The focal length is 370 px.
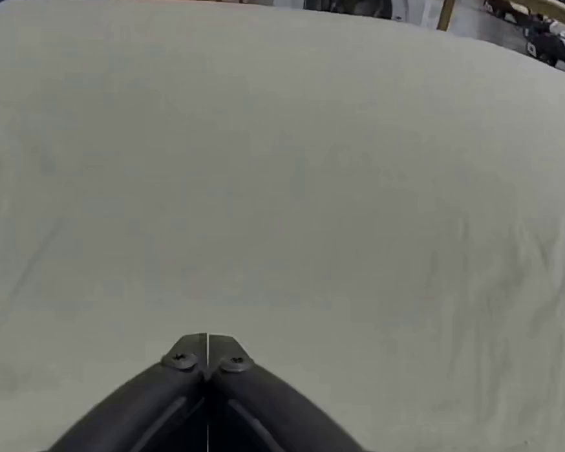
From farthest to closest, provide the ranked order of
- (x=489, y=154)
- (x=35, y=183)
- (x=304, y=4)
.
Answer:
1. (x=304, y=4)
2. (x=489, y=154)
3. (x=35, y=183)

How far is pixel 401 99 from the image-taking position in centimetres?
48.4

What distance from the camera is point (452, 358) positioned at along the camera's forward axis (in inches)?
9.03

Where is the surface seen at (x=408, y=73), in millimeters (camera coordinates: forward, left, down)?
(569, -223, -246)

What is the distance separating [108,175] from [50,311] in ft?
0.456

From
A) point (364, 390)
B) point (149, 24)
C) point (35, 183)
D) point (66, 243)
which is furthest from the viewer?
point (149, 24)

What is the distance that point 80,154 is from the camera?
1.015ft

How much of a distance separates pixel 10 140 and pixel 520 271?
1.688ft

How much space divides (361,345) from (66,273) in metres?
0.204

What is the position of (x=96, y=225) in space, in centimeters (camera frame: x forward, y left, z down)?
(25.8, 14.2, 0.2)

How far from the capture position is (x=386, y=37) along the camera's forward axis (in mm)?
702

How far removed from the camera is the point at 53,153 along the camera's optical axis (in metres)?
0.304

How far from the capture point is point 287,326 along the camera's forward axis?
0.759ft

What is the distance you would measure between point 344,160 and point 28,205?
0.971 feet

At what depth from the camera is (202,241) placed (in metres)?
0.267

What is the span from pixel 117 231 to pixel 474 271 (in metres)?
0.288

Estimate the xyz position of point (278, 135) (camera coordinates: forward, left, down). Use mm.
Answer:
(376, 3, -94)

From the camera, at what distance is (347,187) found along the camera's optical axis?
0.333 m

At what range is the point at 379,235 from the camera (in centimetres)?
29.8

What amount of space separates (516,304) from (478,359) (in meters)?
0.071

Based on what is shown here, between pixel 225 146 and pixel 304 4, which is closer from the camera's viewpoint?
pixel 225 146

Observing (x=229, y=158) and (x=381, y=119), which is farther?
(x=381, y=119)

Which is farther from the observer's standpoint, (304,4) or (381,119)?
(304,4)
